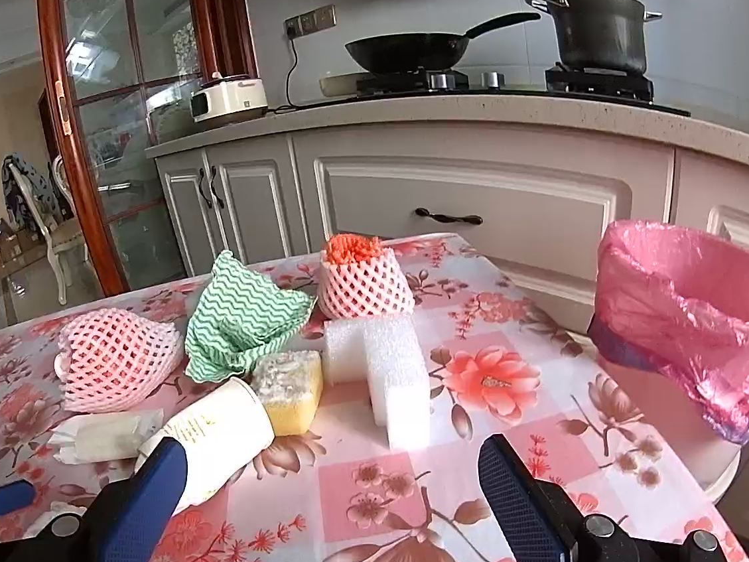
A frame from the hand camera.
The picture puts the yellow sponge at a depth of 28.0 cm.
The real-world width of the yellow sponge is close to 4.3 cm.
